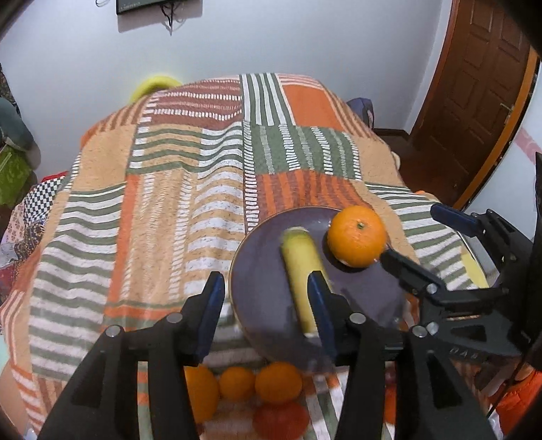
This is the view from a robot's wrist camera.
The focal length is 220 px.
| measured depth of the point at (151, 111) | 32.3 centimetres |
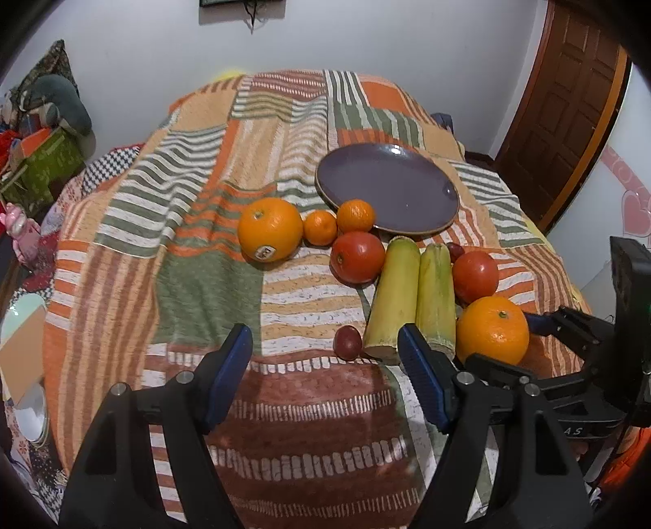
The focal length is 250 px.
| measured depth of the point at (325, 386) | 15.5 centimetres |
